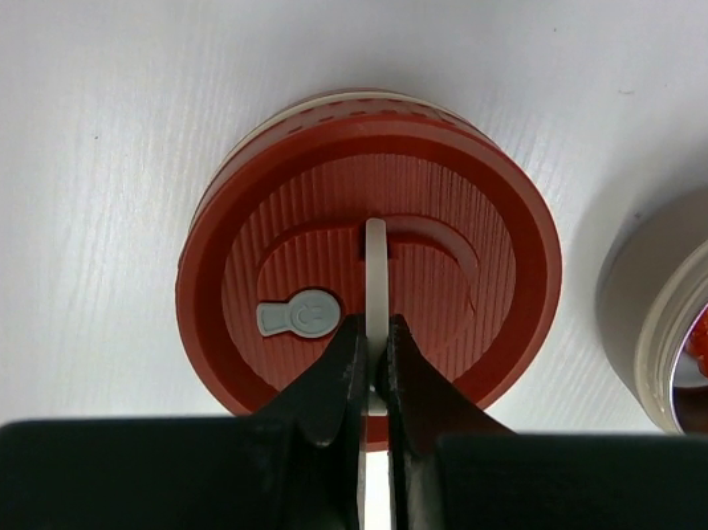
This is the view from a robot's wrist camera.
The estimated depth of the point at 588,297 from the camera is 23.0 centimetres.
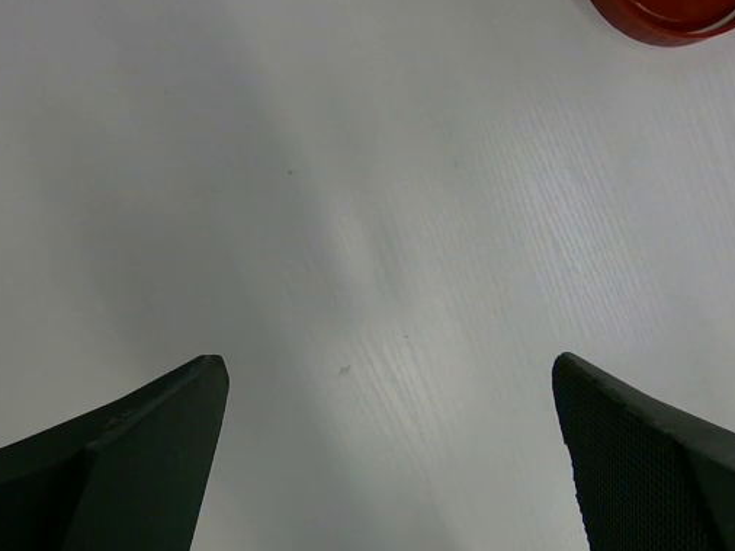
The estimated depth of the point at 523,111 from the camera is 30.0 centimetres.
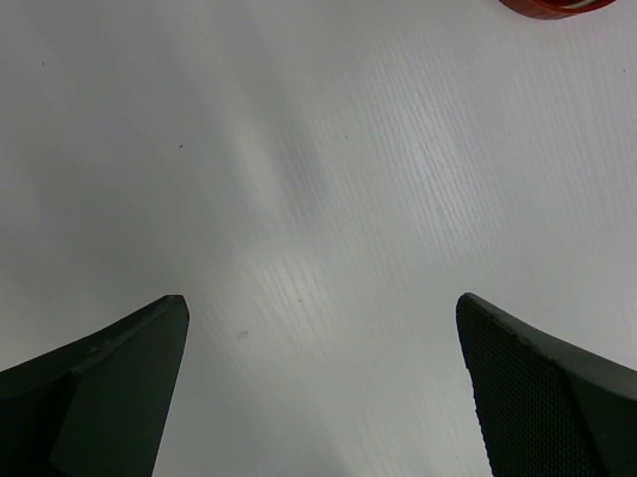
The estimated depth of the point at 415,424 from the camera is 30.0 centimetres.
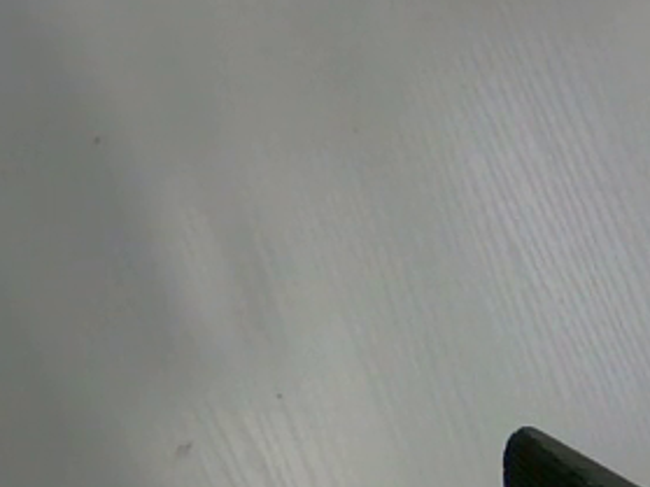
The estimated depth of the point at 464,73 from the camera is 32.2 centimetres.
